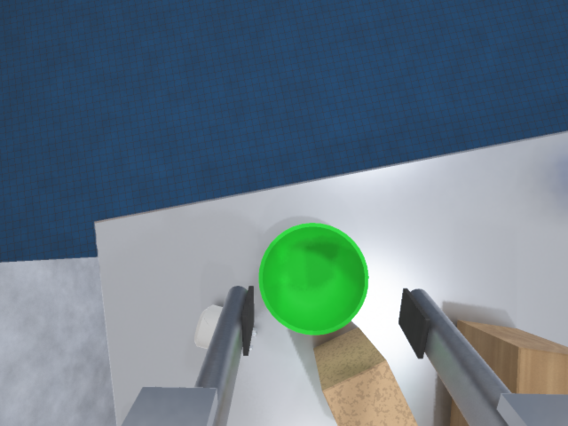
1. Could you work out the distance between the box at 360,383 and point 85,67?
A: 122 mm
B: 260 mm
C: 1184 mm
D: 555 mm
C
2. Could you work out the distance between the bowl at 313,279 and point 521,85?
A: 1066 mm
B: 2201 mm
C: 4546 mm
A
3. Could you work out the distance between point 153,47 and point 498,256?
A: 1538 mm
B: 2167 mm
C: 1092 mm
C
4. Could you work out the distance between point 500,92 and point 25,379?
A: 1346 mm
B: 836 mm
A
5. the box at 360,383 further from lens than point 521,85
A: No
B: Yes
A
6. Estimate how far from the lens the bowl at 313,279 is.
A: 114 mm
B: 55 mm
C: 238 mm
C
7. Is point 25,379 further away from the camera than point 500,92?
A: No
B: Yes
A
